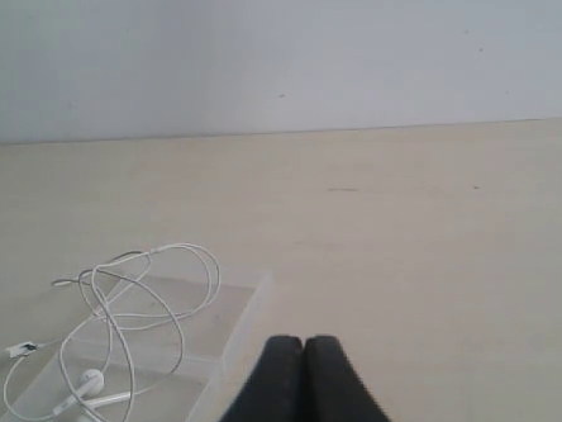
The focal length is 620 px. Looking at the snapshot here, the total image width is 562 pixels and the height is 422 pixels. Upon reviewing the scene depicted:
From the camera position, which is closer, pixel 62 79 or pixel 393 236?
pixel 393 236

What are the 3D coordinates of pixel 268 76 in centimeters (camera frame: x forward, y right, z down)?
(67.6, -1.3, -14.5)

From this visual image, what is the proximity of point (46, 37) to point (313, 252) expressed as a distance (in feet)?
1.336

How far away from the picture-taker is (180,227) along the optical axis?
1.808 ft

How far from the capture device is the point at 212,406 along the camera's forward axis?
14.44 inches

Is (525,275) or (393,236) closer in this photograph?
(525,275)

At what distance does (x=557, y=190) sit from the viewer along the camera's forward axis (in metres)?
0.532

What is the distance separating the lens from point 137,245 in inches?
21.05

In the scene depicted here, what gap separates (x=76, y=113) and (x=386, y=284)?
1.511 ft

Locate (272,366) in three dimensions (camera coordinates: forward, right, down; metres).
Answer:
(0.101, -0.001, 0.025)

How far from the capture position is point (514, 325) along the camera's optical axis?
396mm

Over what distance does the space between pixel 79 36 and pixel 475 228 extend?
1.521ft

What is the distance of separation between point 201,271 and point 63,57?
1.153ft

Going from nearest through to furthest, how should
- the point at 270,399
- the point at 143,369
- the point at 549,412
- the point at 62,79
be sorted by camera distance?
1. the point at 270,399
2. the point at 549,412
3. the point at 143,369
4. the point at 62,79

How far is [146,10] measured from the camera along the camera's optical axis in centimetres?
65.5

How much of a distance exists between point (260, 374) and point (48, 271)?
45.6 cm

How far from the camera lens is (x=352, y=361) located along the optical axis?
0.385m

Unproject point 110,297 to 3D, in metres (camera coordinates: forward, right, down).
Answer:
(0.473, -0.127, 0.064)

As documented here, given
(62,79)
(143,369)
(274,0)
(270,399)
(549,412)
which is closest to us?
(270,399)

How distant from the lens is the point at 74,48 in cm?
69.2

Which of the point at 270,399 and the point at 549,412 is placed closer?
the point at 270,399

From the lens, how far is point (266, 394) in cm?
9.2

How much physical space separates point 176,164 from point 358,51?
225 millimetres
